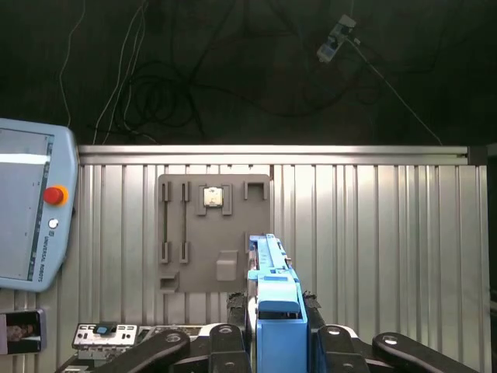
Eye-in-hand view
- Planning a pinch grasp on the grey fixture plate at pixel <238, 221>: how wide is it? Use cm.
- about 19.7 cm
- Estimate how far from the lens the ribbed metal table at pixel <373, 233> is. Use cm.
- about 58.1 cm
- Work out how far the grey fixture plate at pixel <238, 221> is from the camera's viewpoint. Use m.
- about 0.567 m
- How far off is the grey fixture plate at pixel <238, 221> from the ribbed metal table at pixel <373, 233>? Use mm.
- about 257 mm
